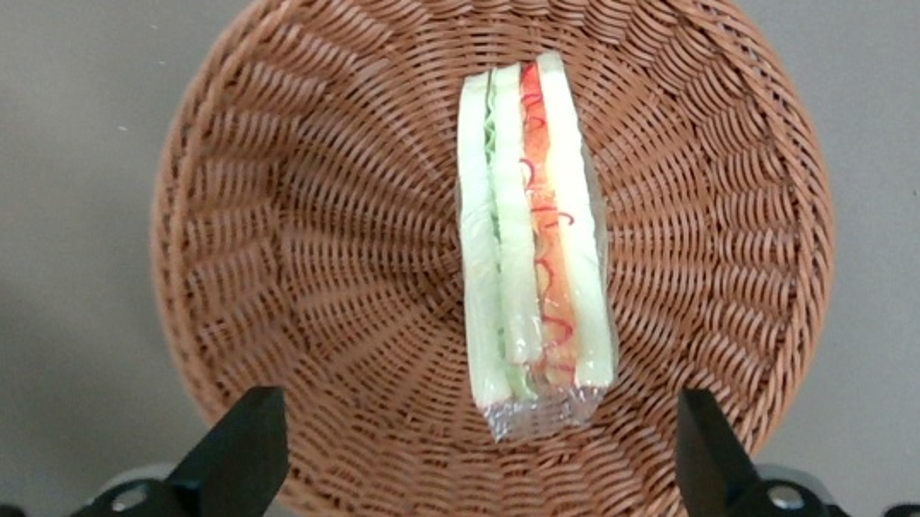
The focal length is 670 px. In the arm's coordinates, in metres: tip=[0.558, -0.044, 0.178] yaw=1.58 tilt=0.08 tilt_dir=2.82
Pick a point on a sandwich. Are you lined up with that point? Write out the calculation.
Sandwich: at (537, 250)
Where the gripper would land: (494, 326)
Offset right in the picture ~ 0.015 m
Offset up in the picture ~ 0.022 m
Picture right, in the arm's axes = (cos(yaw), sin(yaw)) = (cos(1.58), sin(1.58)) = (-0.009, 1.000)
Picture up, in the arm's axes = (-sin(yaw), cos(yaw)) = (-1.000, -0.009)
Move = offset right * picture right + offset up * picture up = 0.015 * (-0.009, 1.000) + 0.022 * (-1.000, -0.009) = (-0.022, 0.015) m
New position = tip + move = (0.558, -0.044) + (-0.022, 0.015) = (0.536, -0.029) m
Distance to move = sqrt((-0.022)**2 + 0.015**2) = 0.027 m
Lined up (within 0.02 m)? 0.027 >= 0.02, so no
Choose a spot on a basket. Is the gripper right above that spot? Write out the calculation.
Basket: at (309, 124)
Where the gripper would land: (494, 326)
Offset right in the picture ~ -0.092 m
Offset up in the picture ~ 0.068 m
Picture right, in the arm's axes = (cos(yaw), sin(yaw)) = (cos(1.58), sin(1.58)) = (-0.009, 1.000)
Picture up, in the arm's axes = (-sin(yaw), cos(yaw)) = (-1.000, -0.009)
Move = offset right * picture right + offset up * picture up = -0.092 * (-0.009, 1.000) + 0.068 * (-1.000, -0.009) = (-0.067, -0.093) m
New position = tip + move = (0.558, -0.044) + (-0.067, -0.093) = (0.491, -0.137) m
Distance to move = sqrt((-0.067)**2 + (-0.093)**2) = 0.115 m
Lined up (within 0.02 m)? 0.115 >= 0.02, so no
